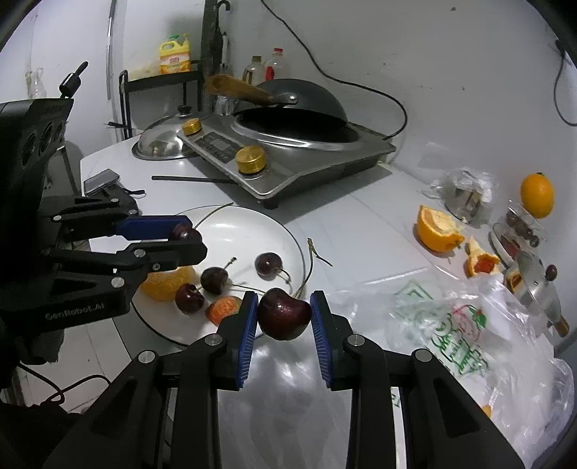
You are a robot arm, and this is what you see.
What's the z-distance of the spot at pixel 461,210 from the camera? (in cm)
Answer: About 40.6 centimetres from the camera.
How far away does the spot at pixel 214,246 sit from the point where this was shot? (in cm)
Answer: It's roughly 26.1 centimetres from the lens.
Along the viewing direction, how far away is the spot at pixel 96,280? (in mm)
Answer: It's about 76 millimetres away.
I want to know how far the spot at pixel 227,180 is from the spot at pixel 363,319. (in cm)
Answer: 31.8 centimetres or so.
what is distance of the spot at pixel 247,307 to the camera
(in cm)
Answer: Looks like 10.4 centimetres.
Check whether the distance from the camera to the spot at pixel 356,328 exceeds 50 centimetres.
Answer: no
